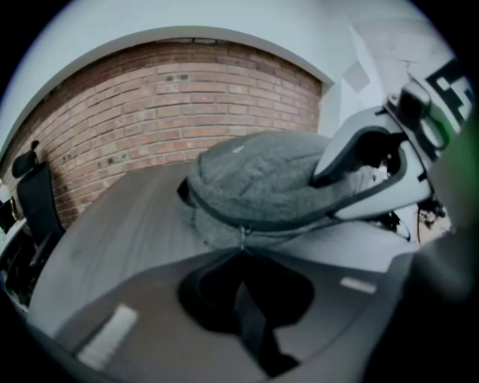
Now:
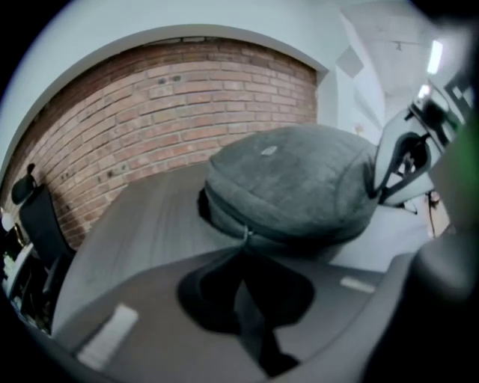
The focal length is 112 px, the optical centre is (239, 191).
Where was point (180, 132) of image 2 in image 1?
[182, 128]
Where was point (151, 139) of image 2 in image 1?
[153, 132]
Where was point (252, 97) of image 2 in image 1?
[255, 102]
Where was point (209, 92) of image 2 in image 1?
[213, 93]
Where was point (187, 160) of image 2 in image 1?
[185, 156]
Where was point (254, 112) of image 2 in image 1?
[255, 117]
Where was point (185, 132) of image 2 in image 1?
[187, 129]
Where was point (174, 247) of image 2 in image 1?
[155, 231]
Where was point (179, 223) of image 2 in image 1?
[164, 211]
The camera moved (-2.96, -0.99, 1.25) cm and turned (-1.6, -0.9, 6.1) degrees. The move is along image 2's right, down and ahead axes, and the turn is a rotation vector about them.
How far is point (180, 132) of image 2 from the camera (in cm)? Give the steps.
In image 1: (182, 128)
Lens distortion: too large to triangulate
Estimated depth ≈ 46.6 cm
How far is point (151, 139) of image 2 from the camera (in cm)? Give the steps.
In image 1: (153, 132)
Lens distortion: too large to triangulate
Estimated depth ≈ 41.9 cm
